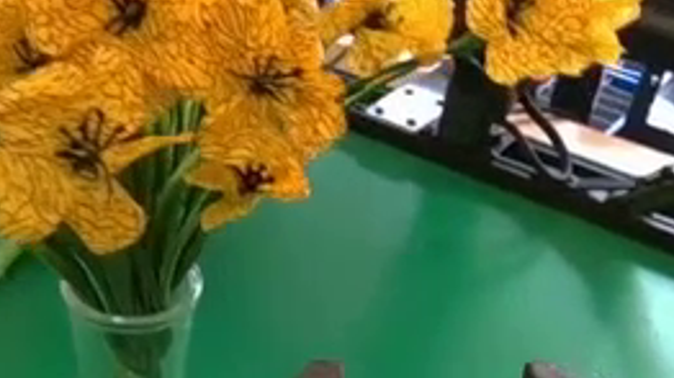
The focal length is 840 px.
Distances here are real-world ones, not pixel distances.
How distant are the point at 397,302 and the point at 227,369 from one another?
13.1 centimetres

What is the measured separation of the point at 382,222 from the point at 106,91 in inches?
18.94

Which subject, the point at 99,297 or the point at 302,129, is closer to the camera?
the point at 302,129

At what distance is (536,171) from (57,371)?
41.9 cm

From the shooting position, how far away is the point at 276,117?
6.80 inches

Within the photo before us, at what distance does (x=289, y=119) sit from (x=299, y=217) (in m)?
0.44

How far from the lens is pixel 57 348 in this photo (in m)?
0.45

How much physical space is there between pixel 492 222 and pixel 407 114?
147mm

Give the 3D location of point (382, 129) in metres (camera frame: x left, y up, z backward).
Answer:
(-0.039, 0.051, -0.741)

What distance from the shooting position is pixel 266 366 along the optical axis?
1.545ft

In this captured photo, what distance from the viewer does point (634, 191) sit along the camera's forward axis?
2.198 feet

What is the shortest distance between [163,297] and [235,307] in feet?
0.86

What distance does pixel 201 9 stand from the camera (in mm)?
166

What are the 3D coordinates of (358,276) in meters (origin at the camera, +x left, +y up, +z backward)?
(-0.015, -0.060, -0.562)

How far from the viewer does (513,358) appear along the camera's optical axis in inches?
20.19

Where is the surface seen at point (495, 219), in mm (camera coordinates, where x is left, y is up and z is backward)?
(-124, -25, -658)

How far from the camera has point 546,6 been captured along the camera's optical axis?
0.615ft

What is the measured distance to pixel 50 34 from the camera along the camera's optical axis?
161mm

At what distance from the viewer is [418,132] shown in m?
0.73
